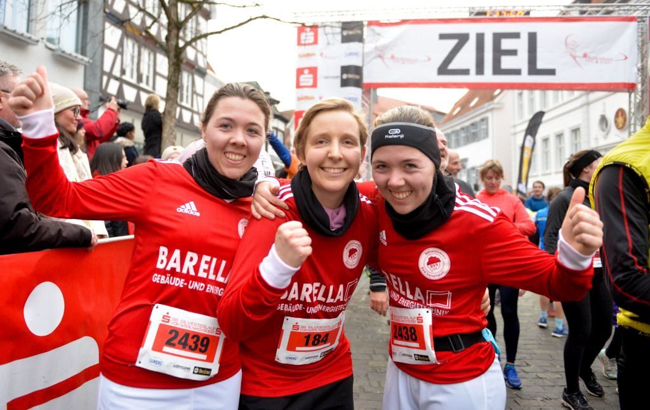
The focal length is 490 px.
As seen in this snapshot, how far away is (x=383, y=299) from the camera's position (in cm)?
239

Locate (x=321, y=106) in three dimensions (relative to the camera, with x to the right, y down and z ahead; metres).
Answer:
(-0.01, -0.42, 2.09)

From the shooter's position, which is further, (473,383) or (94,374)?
(94,374)

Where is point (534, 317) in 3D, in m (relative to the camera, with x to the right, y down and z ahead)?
(3.36, 1.80, 7.87)

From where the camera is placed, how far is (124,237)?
127 inches

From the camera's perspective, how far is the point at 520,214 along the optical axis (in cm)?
534

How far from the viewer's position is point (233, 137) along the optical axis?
2072mm

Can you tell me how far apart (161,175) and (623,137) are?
76.6 feet

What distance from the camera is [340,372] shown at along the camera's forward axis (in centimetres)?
217

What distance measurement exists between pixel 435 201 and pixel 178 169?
1108mm

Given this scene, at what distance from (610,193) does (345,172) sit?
3.98 ft

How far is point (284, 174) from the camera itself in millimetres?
7508

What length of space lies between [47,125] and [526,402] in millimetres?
4237

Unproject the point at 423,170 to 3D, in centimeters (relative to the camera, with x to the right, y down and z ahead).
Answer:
(41, -14, 205)

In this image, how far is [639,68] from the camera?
9344 millimetres

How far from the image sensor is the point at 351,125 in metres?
2.08

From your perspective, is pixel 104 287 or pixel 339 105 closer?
pixel 339 105

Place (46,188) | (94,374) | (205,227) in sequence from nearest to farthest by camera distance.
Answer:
(46,188), (205,227), (94,374)

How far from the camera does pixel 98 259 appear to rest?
9.50ft

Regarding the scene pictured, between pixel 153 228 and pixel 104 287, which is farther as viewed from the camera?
pixel 104 287

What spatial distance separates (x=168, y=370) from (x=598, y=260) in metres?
3.88

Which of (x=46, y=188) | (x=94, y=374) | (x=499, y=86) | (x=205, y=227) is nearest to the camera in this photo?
(x=46, y=188)

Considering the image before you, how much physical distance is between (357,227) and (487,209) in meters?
0.57
